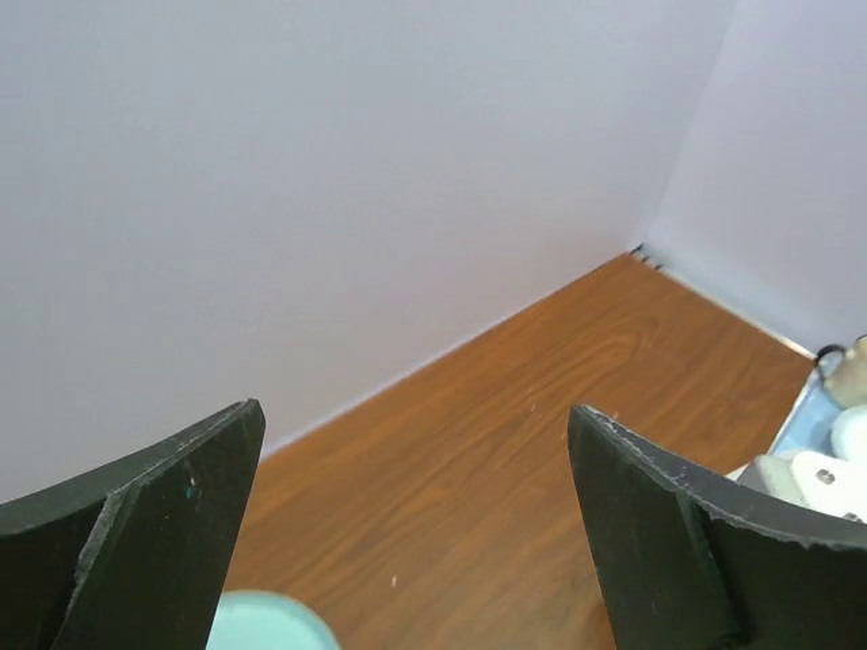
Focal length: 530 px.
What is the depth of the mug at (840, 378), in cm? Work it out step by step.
Real size: about 8.4 cm
Edge pixels: (840, 345), (840, 405)
Size in the image = 405 - 345 = 60 px
Depth = focal length * real size / size in the image = 530 * 8.4 / 60 = 74.2 cm
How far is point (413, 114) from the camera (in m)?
0.486
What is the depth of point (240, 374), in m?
0.526
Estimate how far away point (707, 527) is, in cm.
7.4
